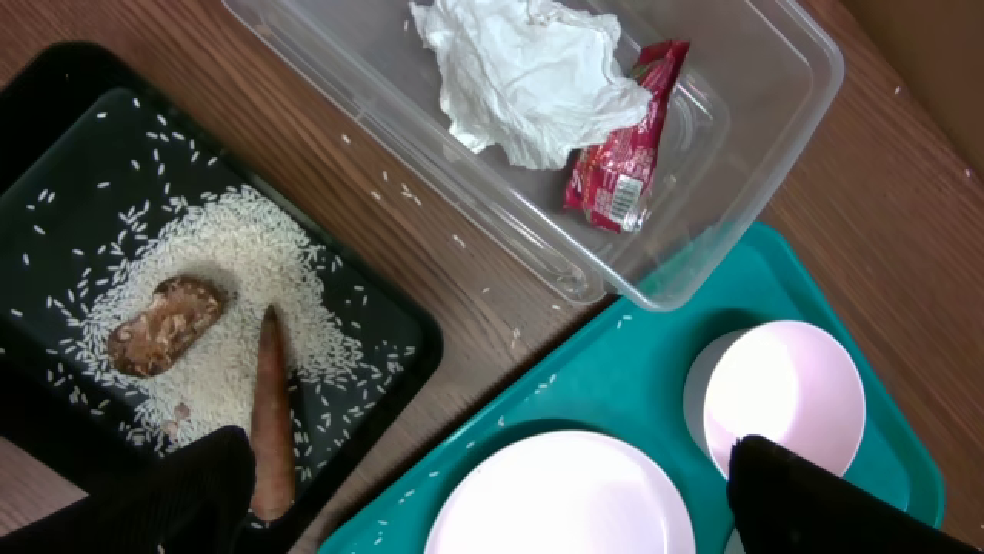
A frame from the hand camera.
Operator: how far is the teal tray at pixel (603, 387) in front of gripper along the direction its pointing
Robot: About 21.3 cm.
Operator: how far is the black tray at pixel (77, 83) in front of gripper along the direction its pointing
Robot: About 23.6 cm.
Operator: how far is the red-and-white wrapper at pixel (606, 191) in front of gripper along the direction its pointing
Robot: About 25.6 cm.
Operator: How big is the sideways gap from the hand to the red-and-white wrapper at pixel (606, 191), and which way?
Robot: Right 7.5 cm.
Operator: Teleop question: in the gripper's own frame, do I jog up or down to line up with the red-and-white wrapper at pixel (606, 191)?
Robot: Down.
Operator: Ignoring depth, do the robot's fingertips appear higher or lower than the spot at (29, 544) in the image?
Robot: Higher.
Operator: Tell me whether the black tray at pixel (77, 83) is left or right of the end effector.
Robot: Left.
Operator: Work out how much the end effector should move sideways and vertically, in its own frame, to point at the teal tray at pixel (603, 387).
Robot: Right 7.7 cm; down 15.2 cm.
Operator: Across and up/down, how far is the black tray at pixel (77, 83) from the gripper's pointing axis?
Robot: Left 24.2 cm; up 4.7 cm.
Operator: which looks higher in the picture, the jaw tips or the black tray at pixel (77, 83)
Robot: The black tray at pixel (77, 83).
